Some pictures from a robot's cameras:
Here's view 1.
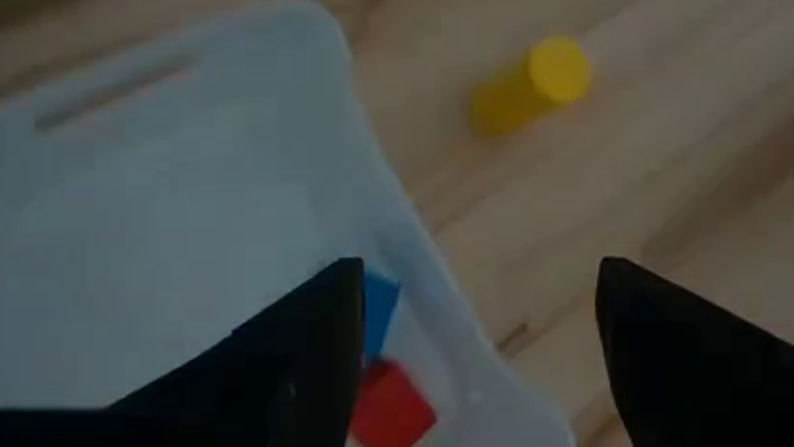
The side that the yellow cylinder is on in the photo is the right.
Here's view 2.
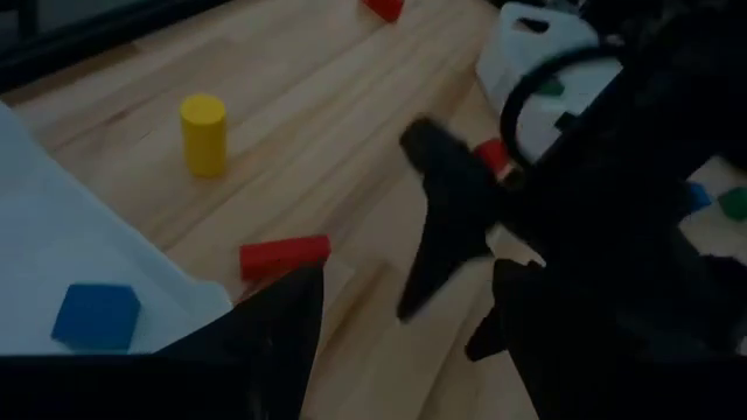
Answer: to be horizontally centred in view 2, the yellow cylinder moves right.
